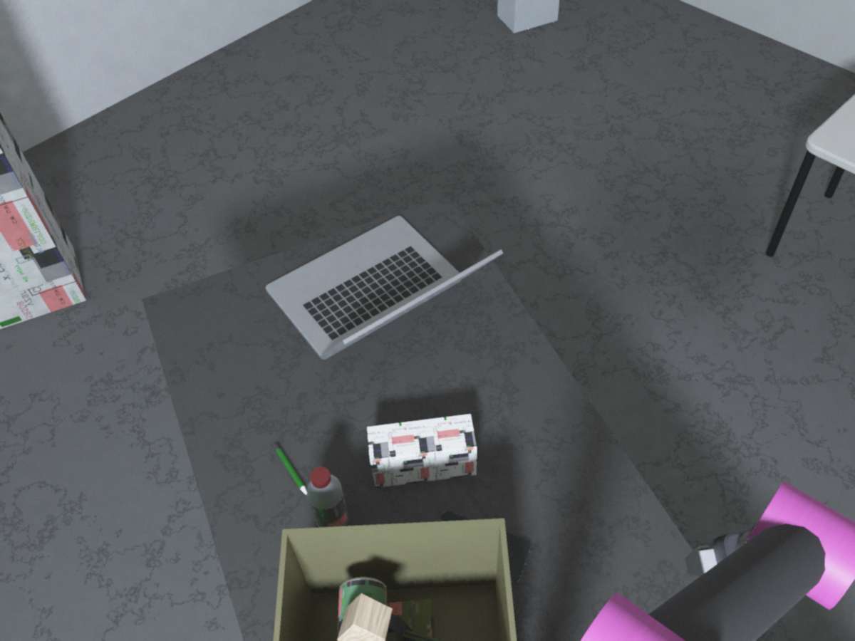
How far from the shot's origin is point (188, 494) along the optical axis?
2.224 meters

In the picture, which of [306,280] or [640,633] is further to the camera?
[306,280]

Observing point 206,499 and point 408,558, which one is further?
point 206,499

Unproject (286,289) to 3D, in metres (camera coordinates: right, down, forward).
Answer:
(-0.284, -0.063, 1.657)

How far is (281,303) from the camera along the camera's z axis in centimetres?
163.4

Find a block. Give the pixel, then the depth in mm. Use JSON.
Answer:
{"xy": [365, 620], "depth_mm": 1031}

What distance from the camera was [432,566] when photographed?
47.53 inches

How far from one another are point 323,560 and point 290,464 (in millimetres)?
266

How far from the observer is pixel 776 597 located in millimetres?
634

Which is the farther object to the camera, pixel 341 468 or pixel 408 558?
pixel 341 468

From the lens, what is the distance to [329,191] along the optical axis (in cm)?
296.2

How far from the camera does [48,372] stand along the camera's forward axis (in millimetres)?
2503

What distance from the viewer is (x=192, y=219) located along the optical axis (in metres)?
2.902

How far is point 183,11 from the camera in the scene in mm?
3341

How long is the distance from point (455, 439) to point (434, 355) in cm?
26.0

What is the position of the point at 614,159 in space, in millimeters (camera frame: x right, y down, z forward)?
(687, -592, 3011)

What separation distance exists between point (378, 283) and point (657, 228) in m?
1.444

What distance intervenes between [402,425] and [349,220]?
1619 millimetres

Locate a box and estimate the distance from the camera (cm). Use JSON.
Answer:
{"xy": [422, 451], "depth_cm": 131.9}
